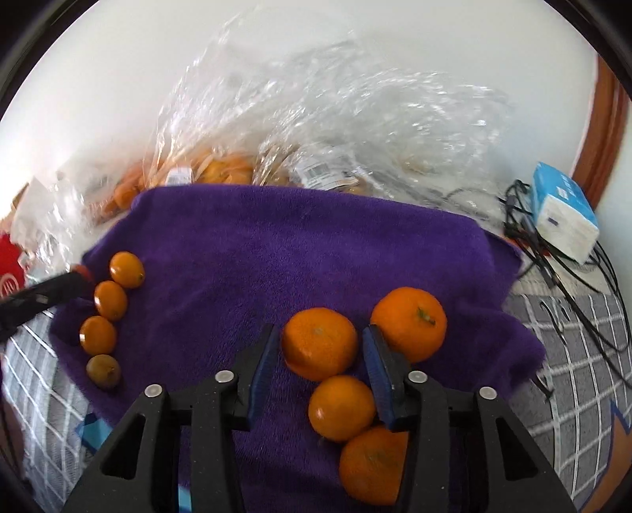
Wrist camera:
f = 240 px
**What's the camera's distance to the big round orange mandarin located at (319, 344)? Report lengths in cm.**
10.9 centimetres.

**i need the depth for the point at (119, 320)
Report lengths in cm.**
14.7 centimetres.

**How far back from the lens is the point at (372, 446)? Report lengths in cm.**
8.1 centimetres.

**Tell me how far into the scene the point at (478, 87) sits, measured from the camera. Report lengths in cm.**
13.2 centimetres.

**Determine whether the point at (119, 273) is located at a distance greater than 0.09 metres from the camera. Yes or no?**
Yes.

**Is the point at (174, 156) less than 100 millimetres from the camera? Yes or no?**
No.

